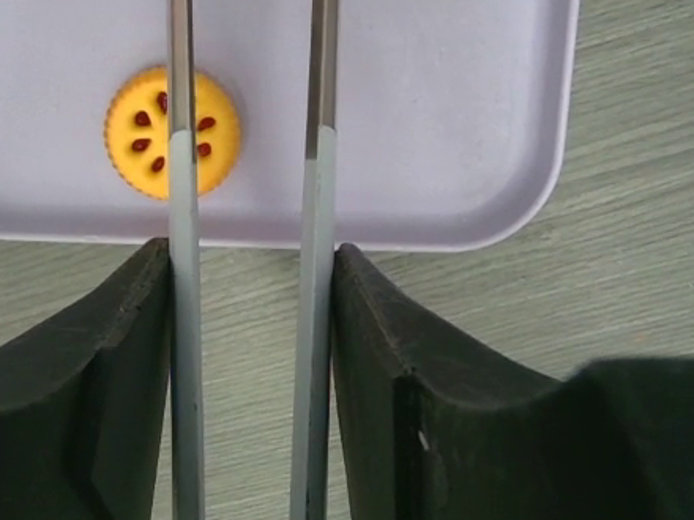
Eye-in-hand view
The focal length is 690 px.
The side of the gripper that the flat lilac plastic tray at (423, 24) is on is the right.
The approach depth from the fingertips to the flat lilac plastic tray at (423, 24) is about 0.099 m.
